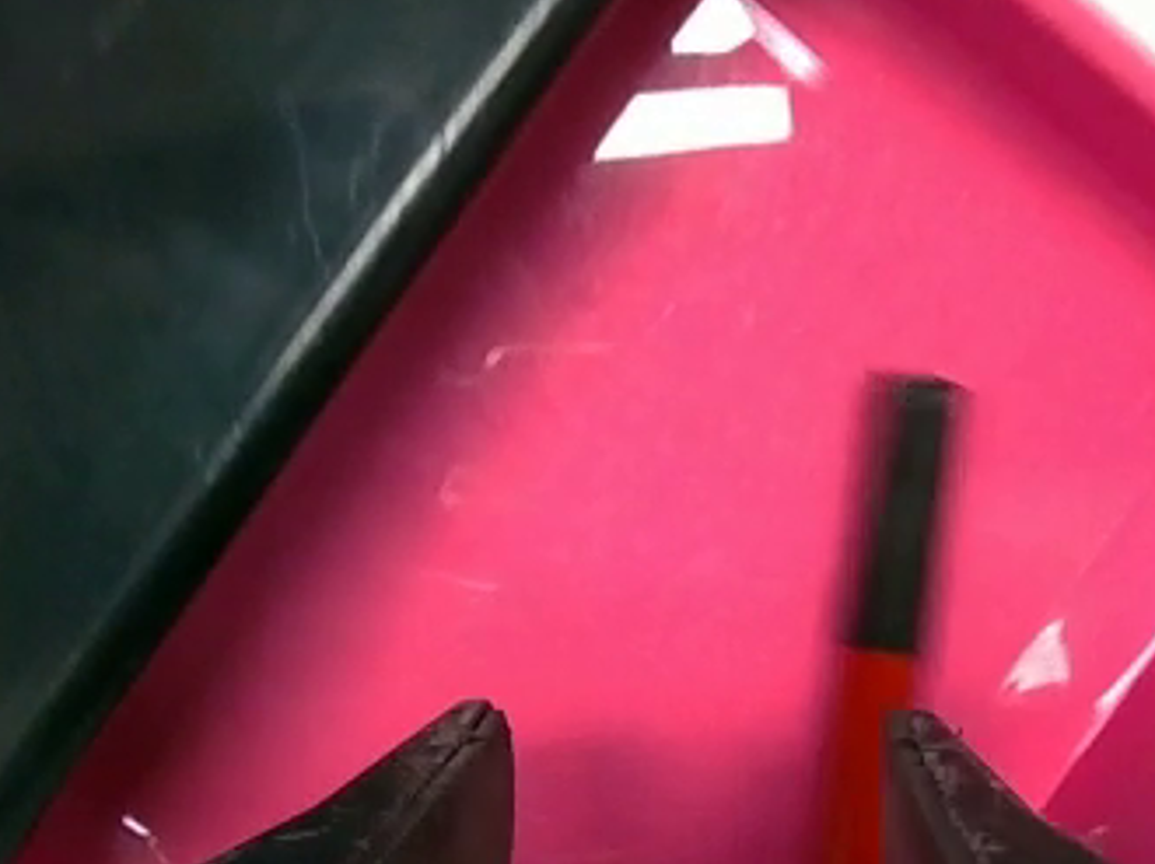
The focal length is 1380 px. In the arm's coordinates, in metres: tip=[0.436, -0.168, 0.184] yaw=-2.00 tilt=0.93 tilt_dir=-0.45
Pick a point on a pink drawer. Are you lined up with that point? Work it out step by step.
Pink drawer: pixel (1153, 257)
Going straight down, the gripper lands at: (697, 715)
Offset right in the picture ≈ 0.065 m
Offset up in the picture ≈ 0.066 m
Picture right, in the arm's axes = (cos(yaw), sin(yaw)) = (cos(-2.00), sin(-2.00)) = (-0.416, -0.909)
Picture up, in the arm's axes = (-sin(yaw), cos(yaw)) = (0.909, -0.416)
Move = offset right · picture right + offset up · picture up = 0.065 · (-0.416, -0.909) + 0.066 · (0.909, -0.416) = (0.033, -0.087) m
Target = tip + move = (0.436, -0.168) + (0.033, -0.087) = (0.469, -0.255) m
Length of the move = √(0.033² + (-0.087)²) = 0.093 m
Lined up (within 0.02 m)? 0.093 ≥ 0.02, so no
